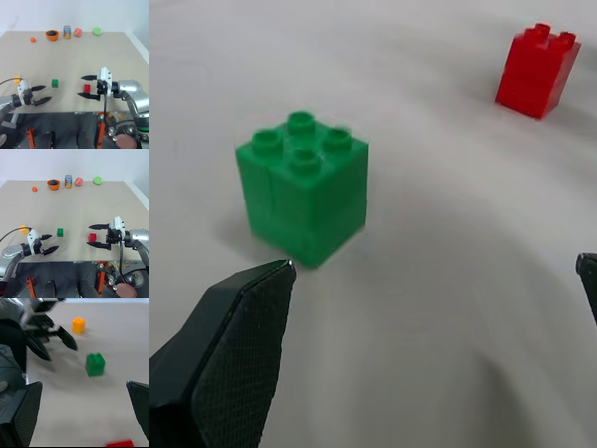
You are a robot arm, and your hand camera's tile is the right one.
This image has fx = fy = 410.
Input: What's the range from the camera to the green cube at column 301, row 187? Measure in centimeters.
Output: 12.1 centimeters
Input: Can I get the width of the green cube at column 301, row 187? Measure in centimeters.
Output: 5.1 centimeters
